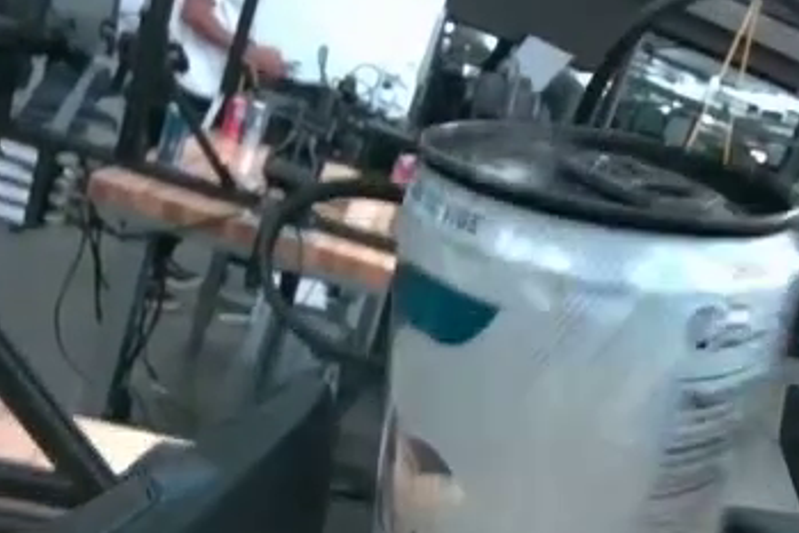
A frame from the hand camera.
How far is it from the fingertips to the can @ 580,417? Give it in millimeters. Around 11 mm
